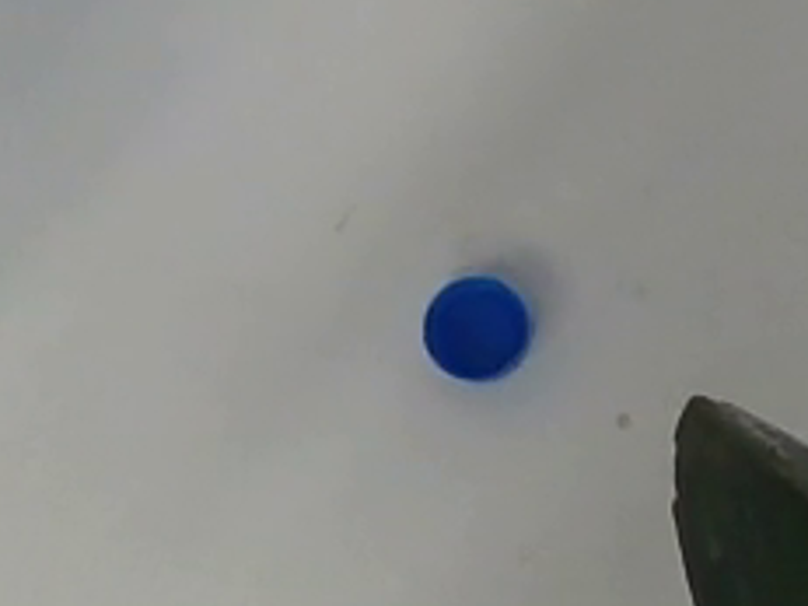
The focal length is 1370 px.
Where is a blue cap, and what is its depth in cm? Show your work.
Position in the image: (477, 317)
Opposite edges: (424, 329), (529, 329)
Apparent size = 529 - 424 = 105 px
Actual size ≈ 3.1 cm
Distance from the camera = focal length × actual size / apparent size = 1370 × 3.1 / 105 = 40.4 cm
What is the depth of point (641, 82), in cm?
40.9
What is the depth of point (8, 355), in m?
0.451
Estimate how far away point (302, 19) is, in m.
0.450
